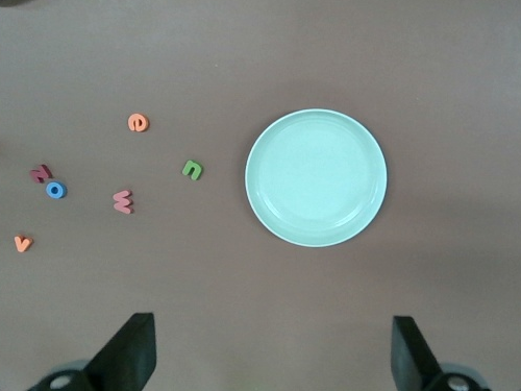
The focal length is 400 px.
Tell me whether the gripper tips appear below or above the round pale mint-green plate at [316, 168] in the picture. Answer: In the picture, the gripper tips are below the round pale mint-green plate at [316, 168].
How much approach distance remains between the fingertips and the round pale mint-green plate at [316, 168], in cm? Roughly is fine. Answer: Close to 42cm.
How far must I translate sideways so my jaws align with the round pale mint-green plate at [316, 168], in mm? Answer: For the round pale mint-green plate at [316, 168]: 33mm to the right.
